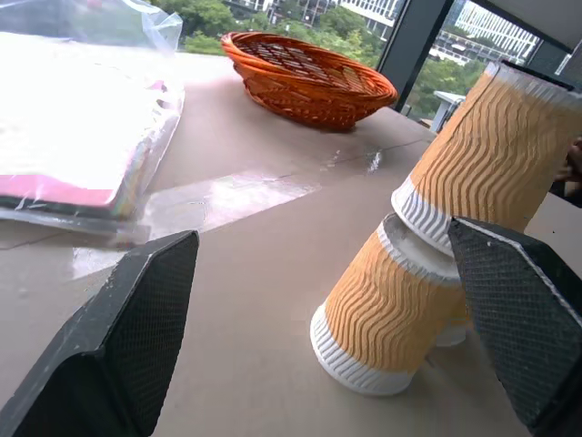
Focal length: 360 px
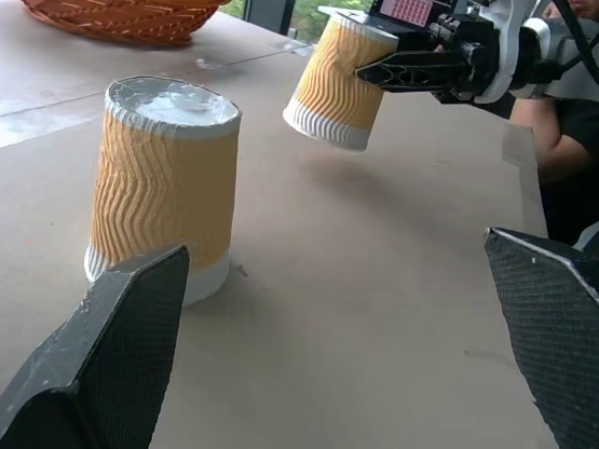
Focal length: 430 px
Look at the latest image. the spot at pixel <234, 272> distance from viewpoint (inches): 8
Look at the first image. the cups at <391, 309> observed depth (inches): 7
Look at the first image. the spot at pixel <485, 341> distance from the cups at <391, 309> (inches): 4
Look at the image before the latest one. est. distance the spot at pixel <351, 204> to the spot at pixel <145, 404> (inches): 12
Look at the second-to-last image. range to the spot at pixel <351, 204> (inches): 14
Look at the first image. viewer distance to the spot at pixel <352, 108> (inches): 19
